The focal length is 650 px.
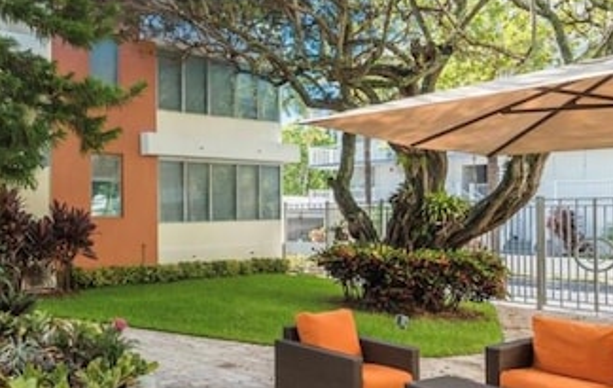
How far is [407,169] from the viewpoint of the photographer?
11.3m

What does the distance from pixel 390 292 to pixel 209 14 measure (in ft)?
19.4

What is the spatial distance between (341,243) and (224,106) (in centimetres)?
571

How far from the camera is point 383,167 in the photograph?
33.5 metres

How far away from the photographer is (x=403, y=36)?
12.2 metres

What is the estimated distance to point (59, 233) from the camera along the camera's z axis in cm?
1112

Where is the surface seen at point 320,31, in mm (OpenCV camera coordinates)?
(214, -2806, 11363)

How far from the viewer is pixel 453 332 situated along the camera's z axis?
29.3 feet

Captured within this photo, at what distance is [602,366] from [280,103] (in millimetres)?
12917

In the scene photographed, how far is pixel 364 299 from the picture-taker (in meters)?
10.7

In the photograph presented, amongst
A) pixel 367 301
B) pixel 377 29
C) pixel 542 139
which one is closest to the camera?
pixel 542 139

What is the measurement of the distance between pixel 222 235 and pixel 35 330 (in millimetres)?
10030

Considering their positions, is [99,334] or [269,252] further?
[269,252]

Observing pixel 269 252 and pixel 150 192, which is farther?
pixel 269 252

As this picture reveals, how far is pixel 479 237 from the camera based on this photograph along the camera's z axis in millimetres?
11656

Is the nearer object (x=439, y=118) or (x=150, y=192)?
(x=439, y=118)

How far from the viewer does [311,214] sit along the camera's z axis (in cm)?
1929

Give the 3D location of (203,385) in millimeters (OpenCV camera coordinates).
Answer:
(-1005, 1847, 6205)

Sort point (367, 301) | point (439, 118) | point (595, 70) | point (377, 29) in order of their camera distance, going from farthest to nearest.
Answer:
point (377, 29)
point (367, 301)
point (439, 118)
point (595, 70)

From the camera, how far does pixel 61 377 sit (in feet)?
14.2

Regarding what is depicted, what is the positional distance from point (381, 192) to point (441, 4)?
23.3 metres

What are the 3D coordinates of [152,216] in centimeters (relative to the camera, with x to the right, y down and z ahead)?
(-341, 50, 1404)

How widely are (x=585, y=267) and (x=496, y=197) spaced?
1.91 meters
